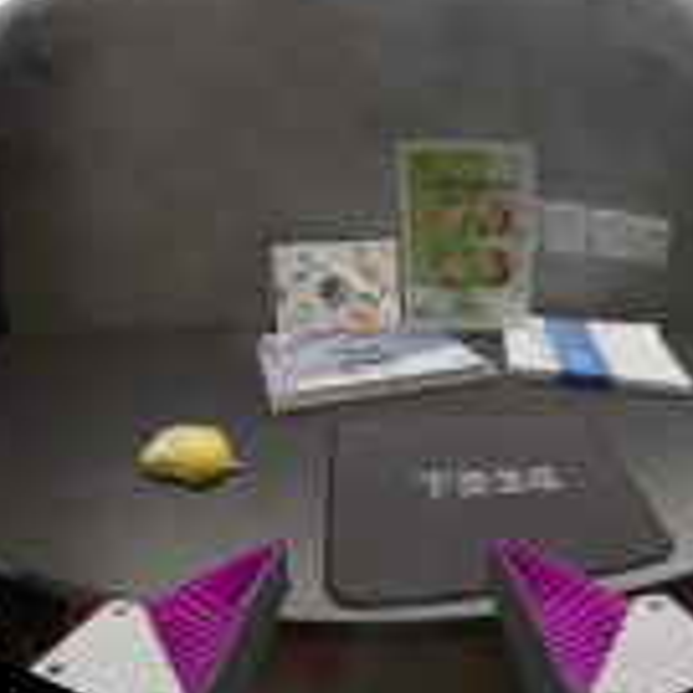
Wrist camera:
I'd like to know which is nearer the camera: the grey mat at (500, 510) or point (639, 300). the grey mat at (500, 510)
Along the viewing direction, how far away is point (521, 166) in inches? ~25.3 inches
depth check: point (356, 408) vs point (628, 526), which is farther point (356, 408)
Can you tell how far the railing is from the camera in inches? no railing in view
